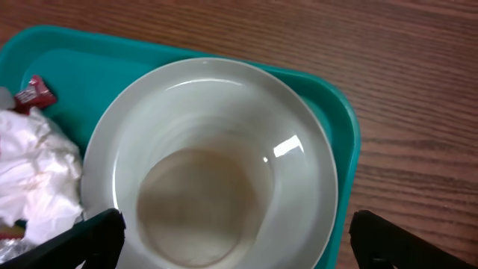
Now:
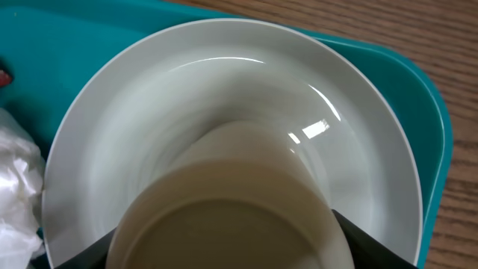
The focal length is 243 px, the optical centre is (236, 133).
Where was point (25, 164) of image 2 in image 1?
[72, 157]
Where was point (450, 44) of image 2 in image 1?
[366, 70]
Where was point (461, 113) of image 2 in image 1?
[375, 118]
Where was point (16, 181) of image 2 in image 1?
[66, 168]
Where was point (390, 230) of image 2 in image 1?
[322, 201]
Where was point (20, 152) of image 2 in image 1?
[67, 150]
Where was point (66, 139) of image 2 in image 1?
[97, 140]
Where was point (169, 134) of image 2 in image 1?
[168, 137]
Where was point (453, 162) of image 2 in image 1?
[370, 154]
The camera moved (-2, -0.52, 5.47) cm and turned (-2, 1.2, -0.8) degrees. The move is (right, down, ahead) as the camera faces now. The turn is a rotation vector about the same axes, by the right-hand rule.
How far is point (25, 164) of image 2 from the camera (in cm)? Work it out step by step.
Same point in image 1: (72, 157)
Lens distortion: small
Corrected for the turn = (72, 157) rotated by (2, -1.2, 0.8) degrees = (65, 146)
Shift in x = 65 - 25 = 40 px
Pixels from centre = 65 - 236 = -171 px
Depth = (focal length · move right - pixels from centre · move ahead) / shift = (243 · (-2) - (-171) · 5.47) / 40 = (-486 - (-935.37)) / 40 = 449.37 / 40 = 11.2 cm
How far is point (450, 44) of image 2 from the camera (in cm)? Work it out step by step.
Same point in image 1: (366, 70)
Lens distortion: small
Corrected for the turn = (366, 70) rotated by (2, -1.2, 0.8) degrees = (362, 63)
Shift in x = 362 - 450 = -88 px
Pixels from centre = 362 - 236 = 126 px
Depth = (focal length · move right - pixels from centre · move ahead) / shift = (243 · (-2) - 126 · 5.47) / (-88) = (-486 - 689.22) / (-88) = -1175.22 / (-88) = 13.4 cm
